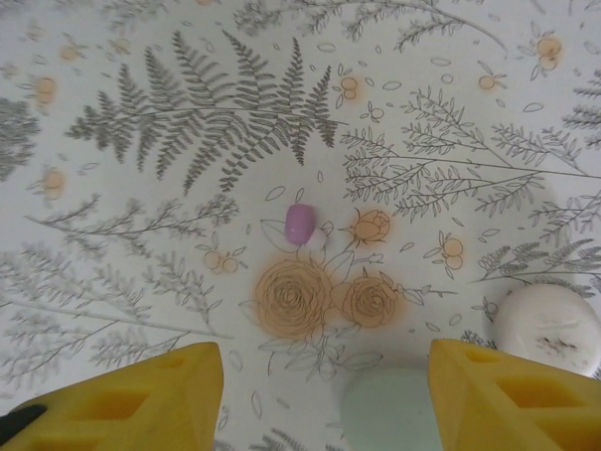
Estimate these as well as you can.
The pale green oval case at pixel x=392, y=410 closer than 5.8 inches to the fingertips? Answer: Yes
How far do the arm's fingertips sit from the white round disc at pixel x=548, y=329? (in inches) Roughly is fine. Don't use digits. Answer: Five inches
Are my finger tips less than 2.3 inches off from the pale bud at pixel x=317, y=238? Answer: No
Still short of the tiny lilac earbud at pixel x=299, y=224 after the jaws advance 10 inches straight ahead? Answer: No
